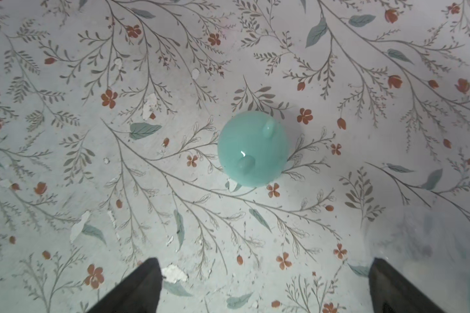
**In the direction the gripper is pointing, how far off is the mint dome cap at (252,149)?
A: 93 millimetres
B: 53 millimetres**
A

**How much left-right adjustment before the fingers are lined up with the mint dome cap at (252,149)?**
left: 12 millimetres

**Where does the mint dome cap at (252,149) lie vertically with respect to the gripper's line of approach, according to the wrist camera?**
up: 10 millimetres

